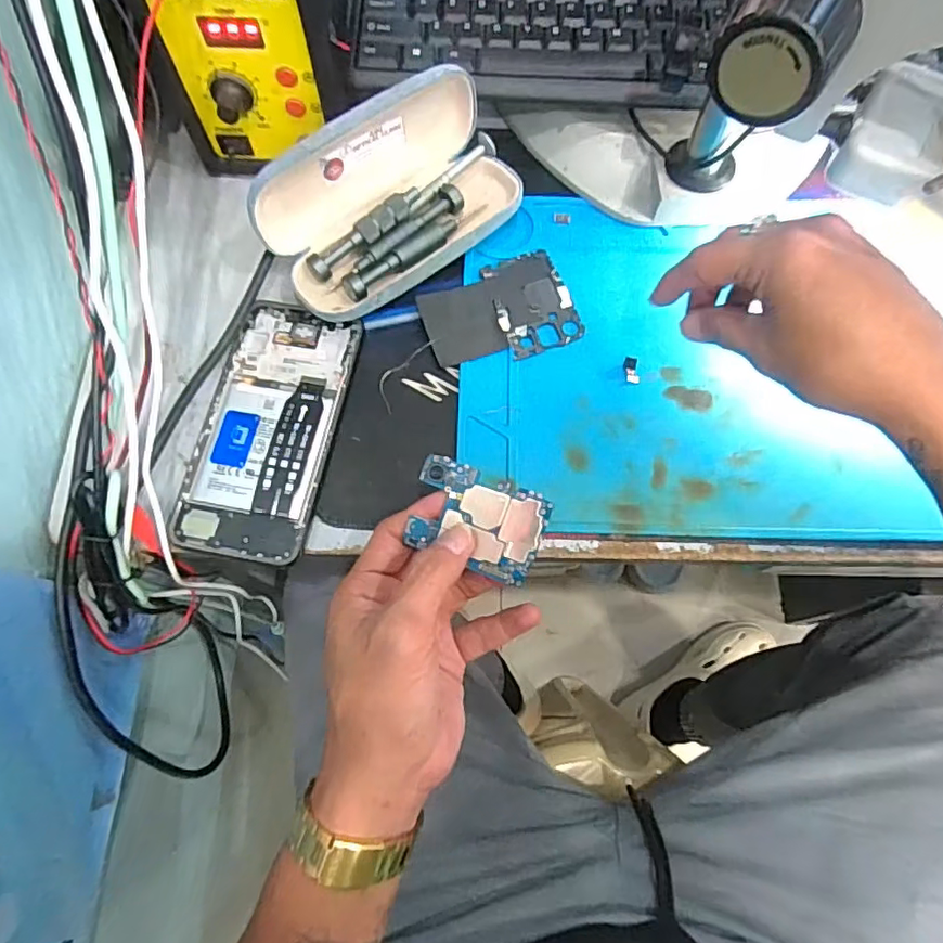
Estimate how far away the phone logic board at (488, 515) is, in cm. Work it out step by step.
Edges: (419, 480), (545, 530)
True span across the line of sight: about 6.7 cm
Apparent span = sqrt((545 - 419)^2 + (530 - 480)^2) = 136 px
Focal length: about 630 px
Depth = focal length * true span / apparent span = 630 * 6.7 / 136 = 31.0 cm
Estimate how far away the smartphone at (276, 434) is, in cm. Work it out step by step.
Edges: (299, 308), (229, 557)
True span across the line of sight: about 15.2 cm
Apparent span = sqrt((299 - 229)^2 + (557 - 308)^2) = 259 px
Depth = focal length * true span / apparent span = 630 * 15.2 / 259 = 37.0 cm
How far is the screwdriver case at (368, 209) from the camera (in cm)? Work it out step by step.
Edges: (252, 227), (476, 90)
True span across the line of sight: about 16.0 cm
Apparent span = sqrt((476 - 252)^2 + (227 - 90)^2) = 263 px
Depth = focal length * true span / apparent span = 630 * 16.0 / 263 = 38.3 cm
